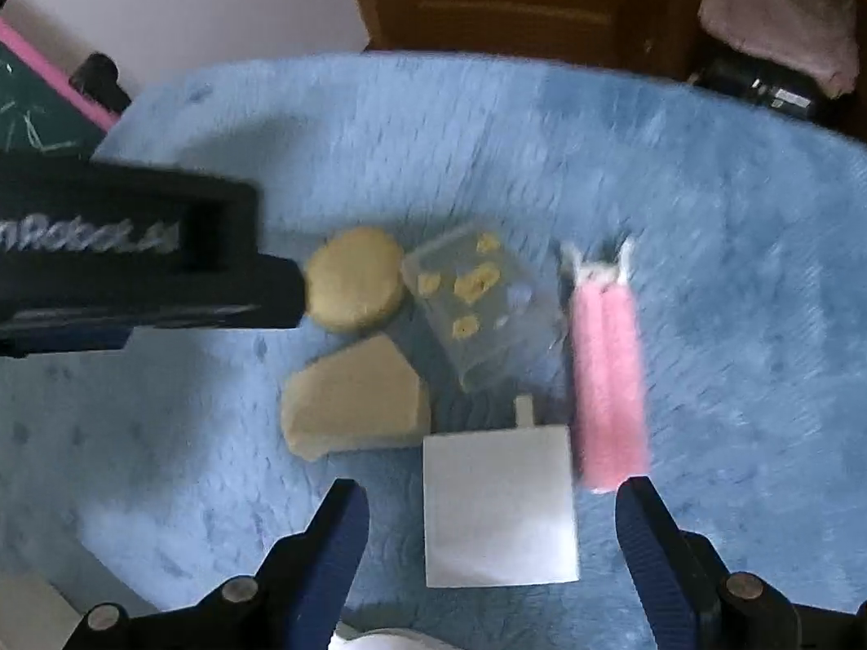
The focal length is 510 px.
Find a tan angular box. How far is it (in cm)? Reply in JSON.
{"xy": [356, 406], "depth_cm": 19.1}
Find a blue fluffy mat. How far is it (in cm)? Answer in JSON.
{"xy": [772, 312], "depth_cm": 20.8}
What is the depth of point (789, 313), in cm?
20.7
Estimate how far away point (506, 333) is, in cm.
19.0
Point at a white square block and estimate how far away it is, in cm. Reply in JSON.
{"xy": [501, 508], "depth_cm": 16.6}
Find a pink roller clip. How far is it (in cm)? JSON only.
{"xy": [609, 378], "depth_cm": 18.7}
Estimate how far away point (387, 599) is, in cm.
18.4
